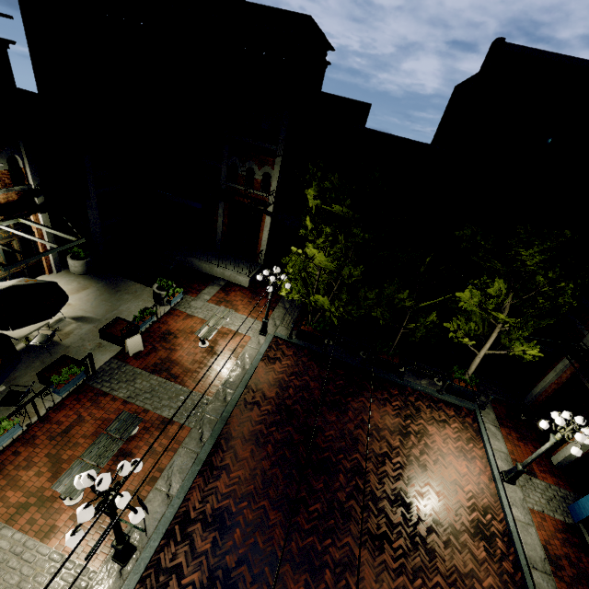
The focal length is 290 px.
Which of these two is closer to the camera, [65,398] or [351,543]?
[351,543]

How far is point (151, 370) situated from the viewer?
36.7 feet

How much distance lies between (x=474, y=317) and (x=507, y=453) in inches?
211

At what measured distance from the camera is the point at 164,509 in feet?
25.4

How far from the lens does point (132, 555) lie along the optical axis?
6.88m

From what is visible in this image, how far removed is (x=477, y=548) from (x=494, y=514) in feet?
4.84

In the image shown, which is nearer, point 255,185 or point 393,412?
point 393,412

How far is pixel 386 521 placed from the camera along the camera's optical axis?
8.77 metres

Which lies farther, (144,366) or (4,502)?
(144,366)

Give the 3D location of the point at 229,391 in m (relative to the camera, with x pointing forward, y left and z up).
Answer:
(11.13, 2.45, -3.67)

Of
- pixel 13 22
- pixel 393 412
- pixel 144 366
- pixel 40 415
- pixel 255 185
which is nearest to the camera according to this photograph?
pixel 40 415

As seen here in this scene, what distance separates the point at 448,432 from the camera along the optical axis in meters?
11.9

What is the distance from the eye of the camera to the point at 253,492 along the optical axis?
8641 mm

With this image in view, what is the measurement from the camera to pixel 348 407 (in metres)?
11.9

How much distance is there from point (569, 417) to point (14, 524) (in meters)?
15.3

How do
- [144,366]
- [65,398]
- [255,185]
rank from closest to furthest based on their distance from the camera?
[65,398], [144,366], [255,185]

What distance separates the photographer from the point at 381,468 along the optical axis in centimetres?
1006

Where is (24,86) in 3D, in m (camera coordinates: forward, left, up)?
(75.38, 69.13, 53.35)

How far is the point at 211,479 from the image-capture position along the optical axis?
868cm

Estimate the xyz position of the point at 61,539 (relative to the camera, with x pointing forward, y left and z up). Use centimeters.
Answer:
(689, 546, -574)

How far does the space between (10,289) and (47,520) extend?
695cm

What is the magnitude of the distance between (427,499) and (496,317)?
6493 mm

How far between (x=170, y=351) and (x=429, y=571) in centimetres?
1100
